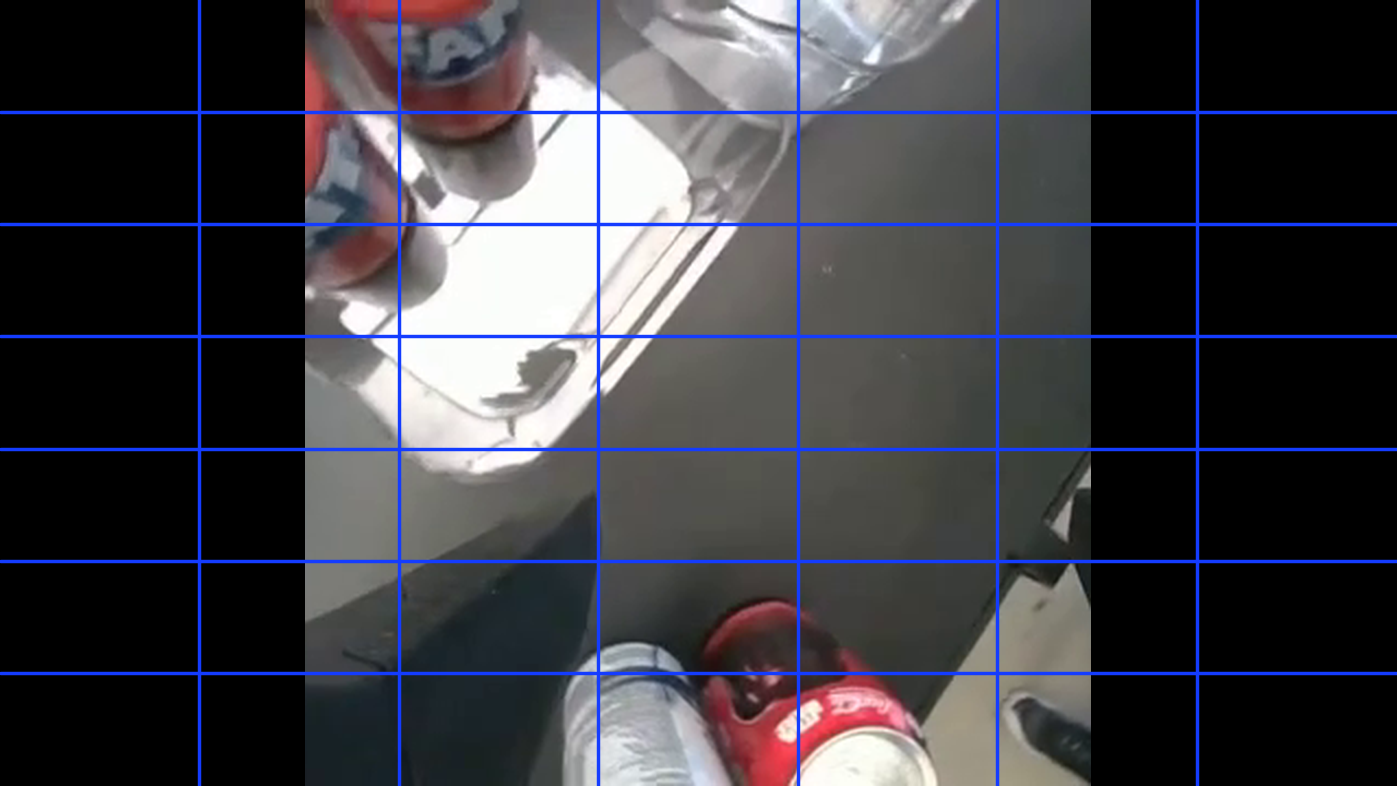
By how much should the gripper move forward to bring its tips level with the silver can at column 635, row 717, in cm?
10.0 centimeters.

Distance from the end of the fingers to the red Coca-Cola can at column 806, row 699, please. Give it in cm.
15.5 centimeters.

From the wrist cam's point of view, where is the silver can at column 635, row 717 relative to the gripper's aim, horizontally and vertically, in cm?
5.7 centimeters left / 13.6 centimeters down.

